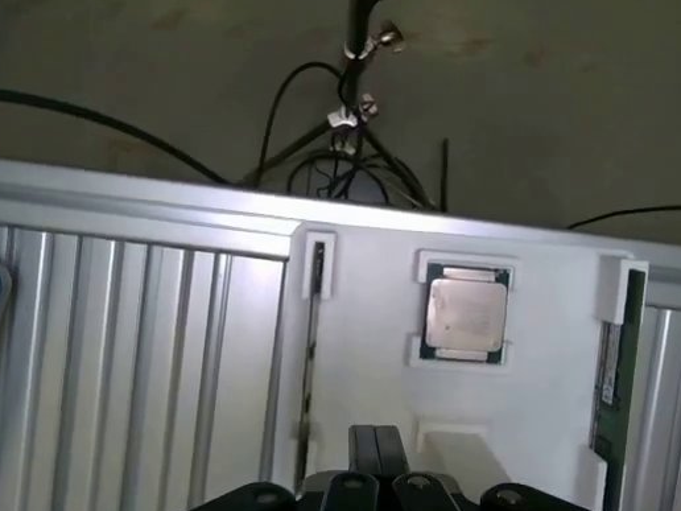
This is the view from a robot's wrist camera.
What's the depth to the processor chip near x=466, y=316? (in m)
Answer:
About 0.282 m
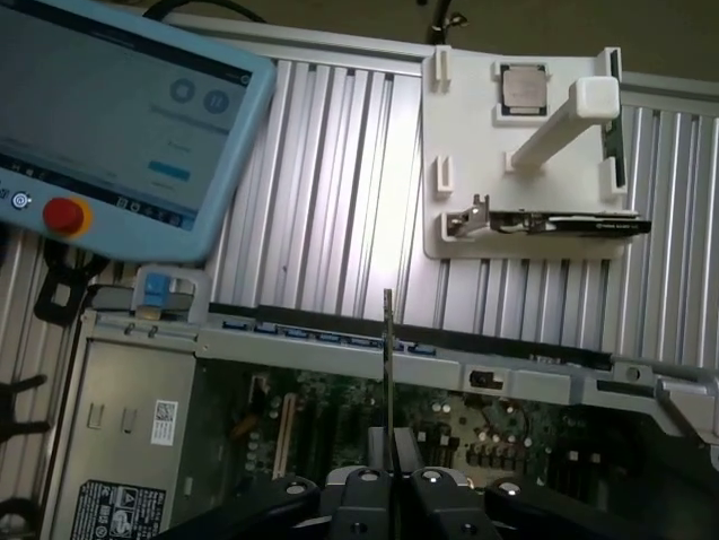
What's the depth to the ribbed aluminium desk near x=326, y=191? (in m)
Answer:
About 0.446 m
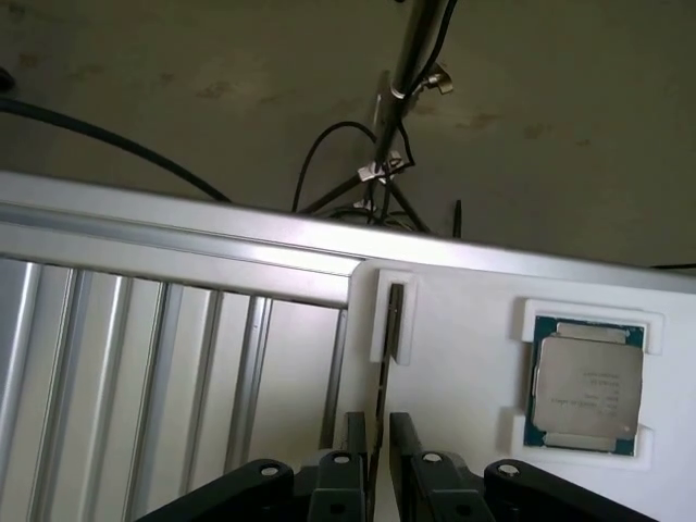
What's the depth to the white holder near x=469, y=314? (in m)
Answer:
About 0.184 m
